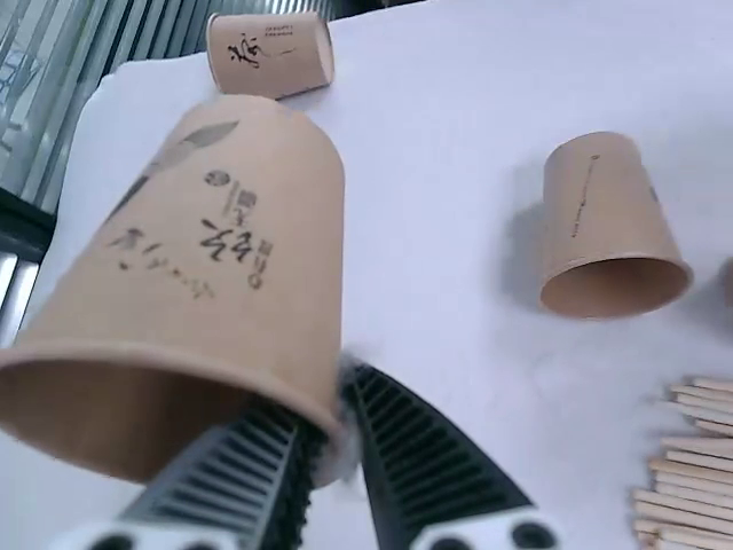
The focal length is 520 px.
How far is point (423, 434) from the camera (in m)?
0.120
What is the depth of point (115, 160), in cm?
42.8
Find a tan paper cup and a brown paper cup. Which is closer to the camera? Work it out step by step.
Tan paper cup: at (270, 56), depth: about 36.8 cm
Brown paper cup: at (622, 275), depth: about 28.4 cm
Compare the depths: 28.4 < 36.8
Closer: brown paper cup
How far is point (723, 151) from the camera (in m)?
0.292
